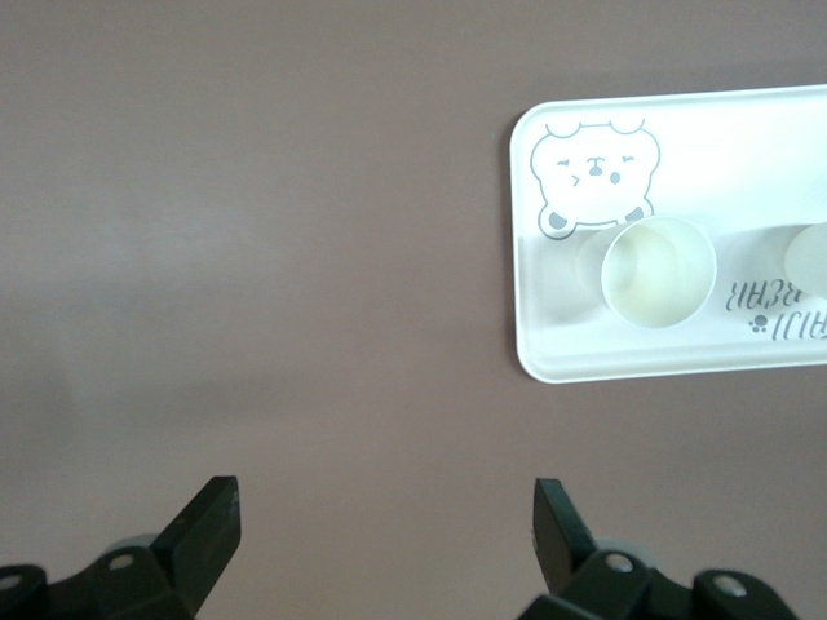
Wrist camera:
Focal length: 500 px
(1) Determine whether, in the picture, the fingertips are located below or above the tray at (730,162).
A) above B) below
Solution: B
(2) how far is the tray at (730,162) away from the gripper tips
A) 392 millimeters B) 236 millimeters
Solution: A
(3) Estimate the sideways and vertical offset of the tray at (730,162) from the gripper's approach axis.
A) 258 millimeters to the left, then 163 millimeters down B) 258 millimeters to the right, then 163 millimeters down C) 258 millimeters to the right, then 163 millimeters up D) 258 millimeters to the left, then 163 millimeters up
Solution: C
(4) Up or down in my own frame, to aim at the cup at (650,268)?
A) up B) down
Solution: A
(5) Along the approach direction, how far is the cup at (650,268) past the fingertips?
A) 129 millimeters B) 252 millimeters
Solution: B
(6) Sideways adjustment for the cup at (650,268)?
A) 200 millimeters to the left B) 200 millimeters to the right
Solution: B
